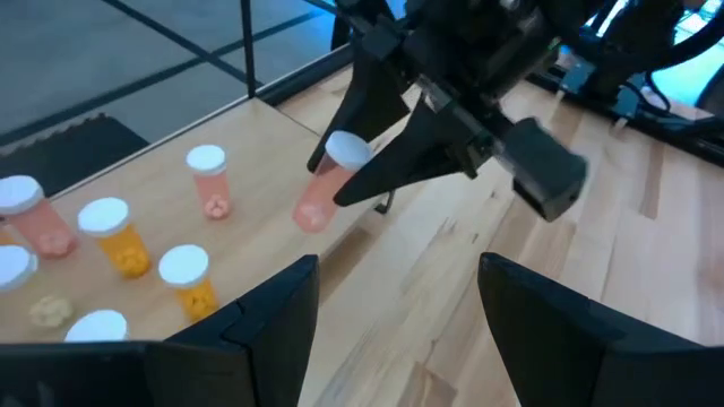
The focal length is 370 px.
Consider two statements: the pink bottle at pixel (26,208) is to the right of the small pinkish-red bottle at pixel (205,157), and the pink bottle at pixel (26,208) is to the left of the small pinkish-red bottle at pixel (205,157). Which statement holds, the second claim or the first claim?
The second claim.

With left and right reversed by mistake, which of the small pinkish-red bottle at pixel (205,157) or the pink bottle at pixel (26,208) would be picked as 'the one on the right'?
The pink bottle.

